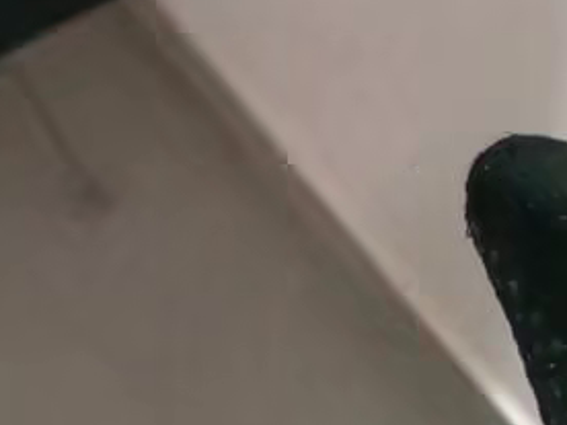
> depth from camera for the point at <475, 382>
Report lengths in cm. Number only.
88.4
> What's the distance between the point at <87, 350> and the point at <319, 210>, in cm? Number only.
28.0
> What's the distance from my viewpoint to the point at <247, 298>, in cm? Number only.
90.1
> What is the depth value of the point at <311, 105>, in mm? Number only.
834
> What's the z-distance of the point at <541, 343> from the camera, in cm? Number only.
9.2
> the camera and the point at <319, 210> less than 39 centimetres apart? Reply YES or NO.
NO
